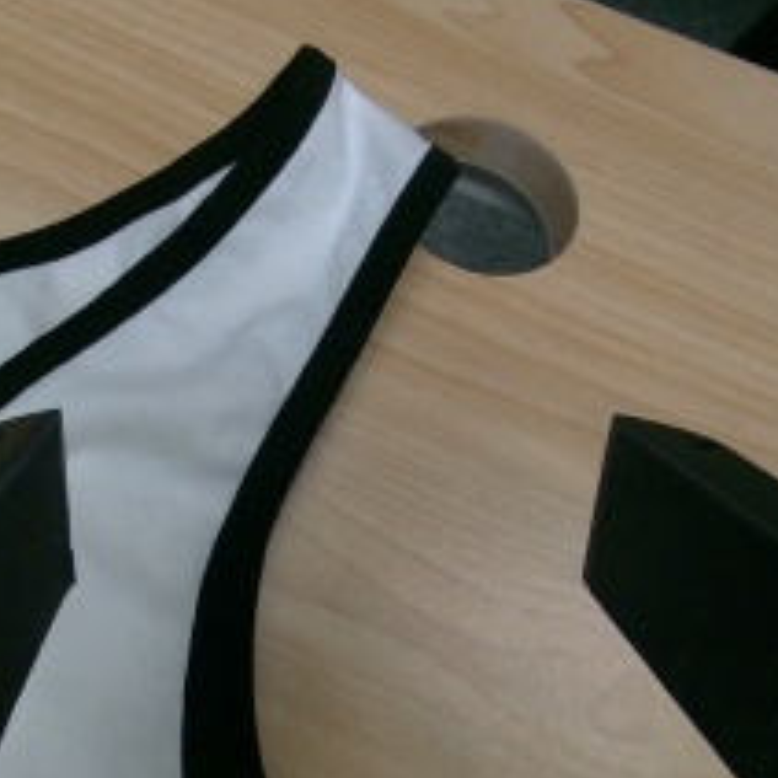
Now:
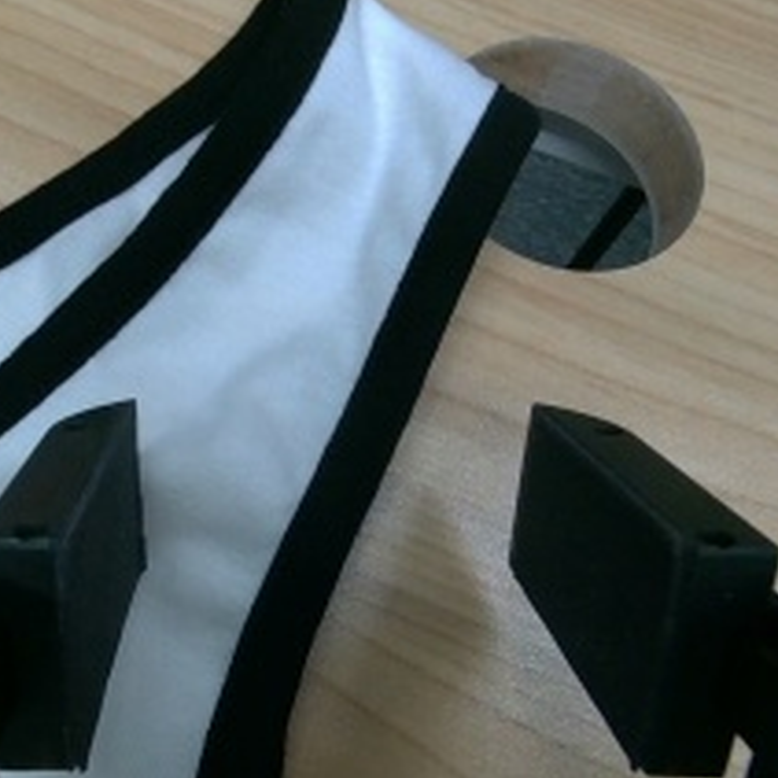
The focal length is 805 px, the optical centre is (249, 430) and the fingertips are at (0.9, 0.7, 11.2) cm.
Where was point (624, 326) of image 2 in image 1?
[514, 313]
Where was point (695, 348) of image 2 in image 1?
[561, 330]
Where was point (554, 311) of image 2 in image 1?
[466, 299]
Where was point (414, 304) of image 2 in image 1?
[365, 288]
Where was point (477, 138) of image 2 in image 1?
[413, 181]
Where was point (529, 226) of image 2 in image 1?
[454, 243]
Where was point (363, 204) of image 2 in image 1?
[336, 219]
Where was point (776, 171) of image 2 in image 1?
[629, 216]
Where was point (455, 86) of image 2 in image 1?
[402, 145]
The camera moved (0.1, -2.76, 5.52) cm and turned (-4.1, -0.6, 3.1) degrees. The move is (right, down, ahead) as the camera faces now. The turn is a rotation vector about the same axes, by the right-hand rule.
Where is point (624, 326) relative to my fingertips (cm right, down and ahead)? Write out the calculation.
Same point in image 1: (514, 313)
Lens distortion: small
With the camera's turn undone = (514, 313) rotated by (4.1, 0.6, -3.1) degrees = (519, 238)
Parallax in x = 519 - 624 = -105 px
Pixels from centre = 519 - 249 = 270 px
Depth = (focal length * move right - pixels from centre * move ahead) / parallax = (805 * 0.1 - 270 * 5.52) / (-105) = (80.5 - 1490.4) / (-105) = -1409.9 / (-105) = 13.4 cm
Right of the camera = (x - centre x) * depth / focal length = (624 - 249) * 13.4 / 805 = 6.2 cm
Down from the camera = (y - centre y) * depth / focal length = (326 - 430) * 13.4 / 805 = -1.7 cm
Offset = (right, down, depth) - fingertips = (6.2, -1.7, 13.4) - (0.9, 0.7, 11.2) = (5.3, -2.4, 2.2) cm
Would closing now pinch that exact spot? no
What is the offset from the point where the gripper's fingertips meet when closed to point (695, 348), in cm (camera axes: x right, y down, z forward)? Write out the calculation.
Same point in image 1: (561, 330)
Lens distortion: small
With the camera's turn undone = (561, 330) rotated by (4.1, 0.6, -3.1) degrees = (567, 253)
Parallax in x = 567 - 695 = -128 px
Pixels from centre = 567 - 249 = 318 px
Depth = (focal length * move right - pixels from centre * move ahead) / parallax = (805 * 0.1 - 318 * 5.52) / (-128) = (80.5 - 1755.36) / (-128) = -1674.86 / (-128) = 13.1 cm
Right of the camera = (x - centre x) * depth / focal length = (695 - 249) * 13.1 / 805 = 7.3 cm
Down from the camera = (y - centre y) * depth / focal length = (348 - 430) * 13.1 / 805 = -1.3 cm
Offset = (right, down, depth) - fingertips = (7.3, -1.3, 13.1) - (0.9, 0.7, 11.2) = (6.4, -2.0, 1.9) cm
Would closing now pinch that exact spot? no
